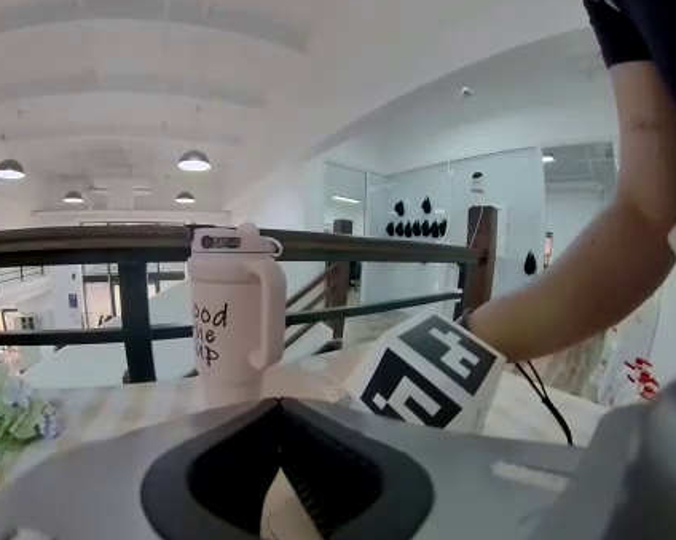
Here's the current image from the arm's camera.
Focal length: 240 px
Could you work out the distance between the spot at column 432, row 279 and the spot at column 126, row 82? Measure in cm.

586.1 cm

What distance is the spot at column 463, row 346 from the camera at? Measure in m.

0.149 m

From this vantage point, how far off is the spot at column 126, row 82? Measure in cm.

229.3 cm

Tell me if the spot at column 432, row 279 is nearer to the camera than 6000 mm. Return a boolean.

true

